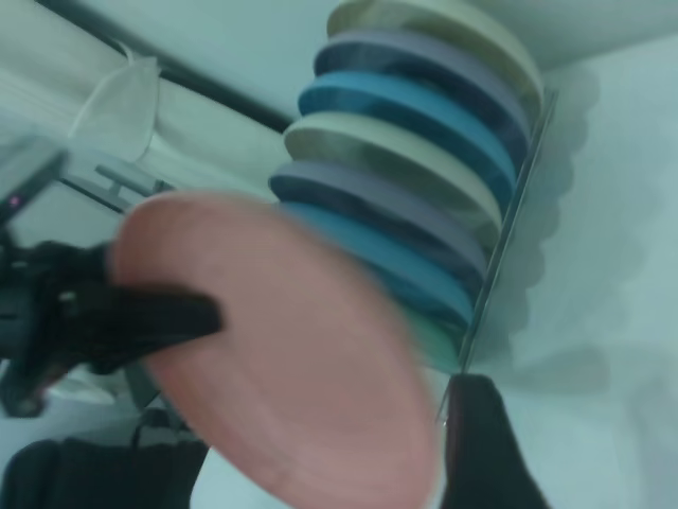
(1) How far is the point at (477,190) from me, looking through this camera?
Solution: Around 43.0 cm.
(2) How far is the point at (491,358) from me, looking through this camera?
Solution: Around 49.3 cm.
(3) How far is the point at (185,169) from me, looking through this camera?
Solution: Around 98.7 cm.
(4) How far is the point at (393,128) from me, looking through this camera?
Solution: Around 41.9 cm.
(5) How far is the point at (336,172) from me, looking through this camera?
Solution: Around 41.5 cm.
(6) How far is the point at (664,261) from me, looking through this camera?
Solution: Around 39.5 cm.
